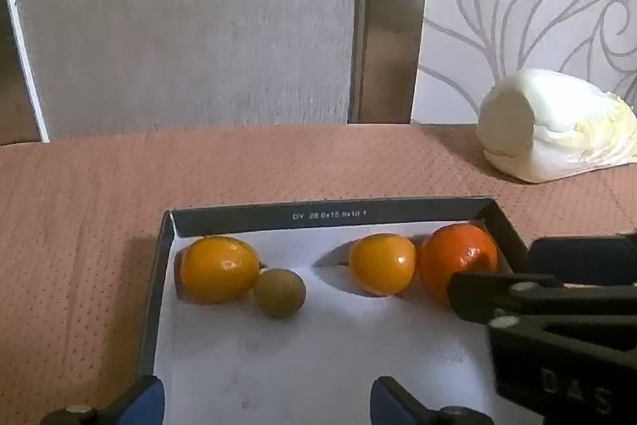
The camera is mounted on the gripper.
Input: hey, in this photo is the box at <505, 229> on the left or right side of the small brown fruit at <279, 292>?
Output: Right
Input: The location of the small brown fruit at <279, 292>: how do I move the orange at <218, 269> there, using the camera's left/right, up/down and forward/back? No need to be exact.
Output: 3cm right, 1cm down and 0cm back
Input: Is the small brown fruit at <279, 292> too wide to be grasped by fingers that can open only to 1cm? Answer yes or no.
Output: Yes
